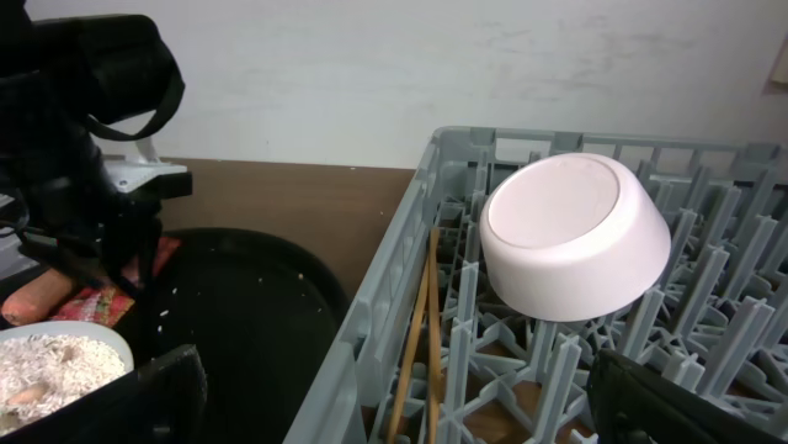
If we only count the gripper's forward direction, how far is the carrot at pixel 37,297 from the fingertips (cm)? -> Close to 20.7 centimeters.
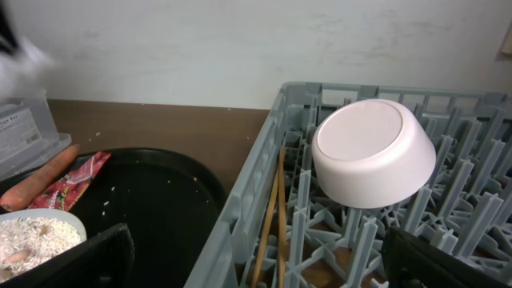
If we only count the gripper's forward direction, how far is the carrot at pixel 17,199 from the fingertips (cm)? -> Close to 19.6 centimeters.
